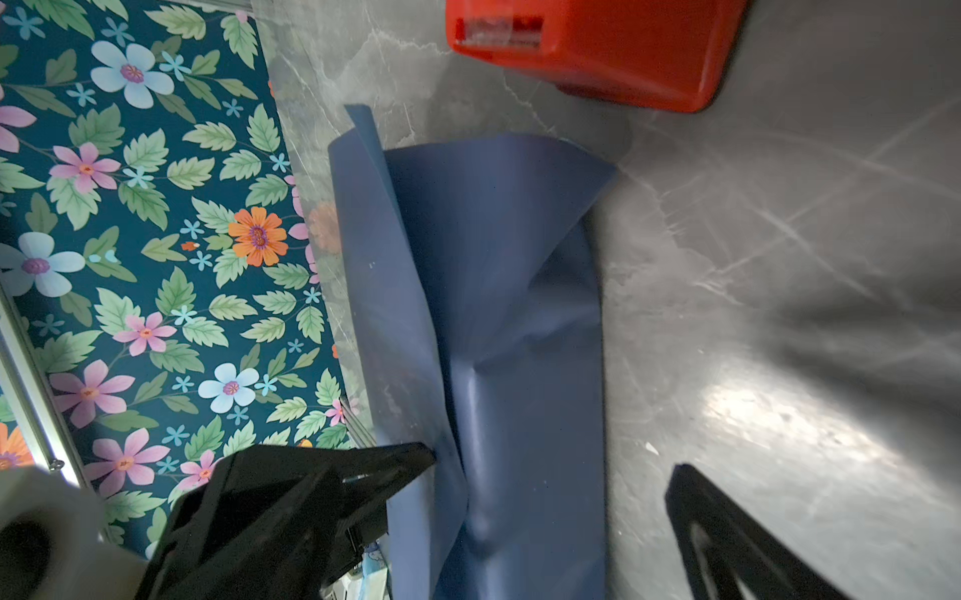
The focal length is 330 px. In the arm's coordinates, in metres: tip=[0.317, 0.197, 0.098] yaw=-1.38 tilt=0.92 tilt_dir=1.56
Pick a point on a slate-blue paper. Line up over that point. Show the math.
Slate-blue paper: pixel (472, 282)
Spot straight below the gripper: (651, 377)
Error right in the picture ≈ -0.031 m
Error up in the picture ≈ 0.045 m
Picture right, in the arm's axes = (cos(yaw), sin(yaw)) = (cos(-1.38), sin(-1.38)) = (0.190, -0.982)
Picture up, in the arm's axes = (-sin(yaw), cos(yaw)) = (0.982, 0.190)
Move = error right × picture right + error up × picture up = -0.031 × (0.190, -0.982) + 0.045 × (0.982, 0.190) = (0.038, 0.039) m
Goal = tip + move = (0.317, 0.197) + (0.038, 0.039) = (0.355, 0.236) m
Length of the move = √(0.038² + 0.039²) = 0.054 m
Lined up already (within 0.02 m)? 0.054 ≥ 0.02, so no
